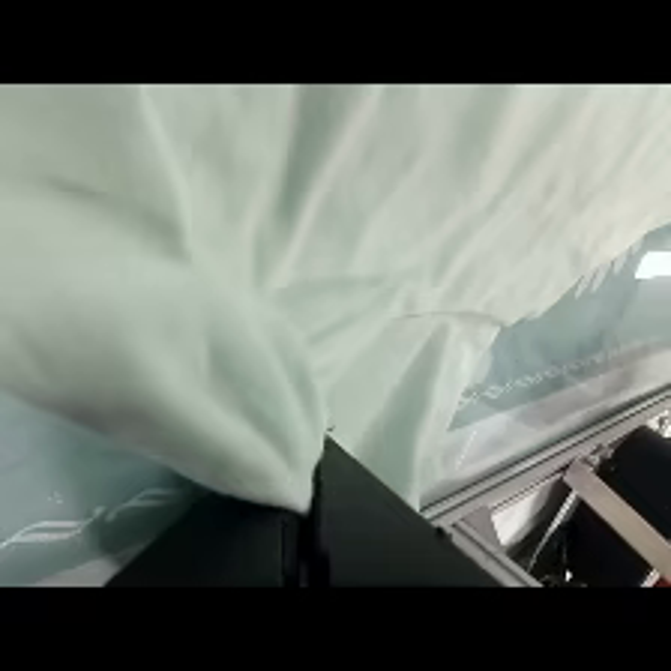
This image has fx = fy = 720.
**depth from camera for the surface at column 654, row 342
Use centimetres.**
55.2 cm.

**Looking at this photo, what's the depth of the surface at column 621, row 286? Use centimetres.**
43.0 cm.

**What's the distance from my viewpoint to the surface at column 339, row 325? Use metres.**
0.226 m.

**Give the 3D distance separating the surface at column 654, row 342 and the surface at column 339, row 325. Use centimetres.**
41.4 cm.

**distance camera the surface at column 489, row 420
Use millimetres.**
385 mm.

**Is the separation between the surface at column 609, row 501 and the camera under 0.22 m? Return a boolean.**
False

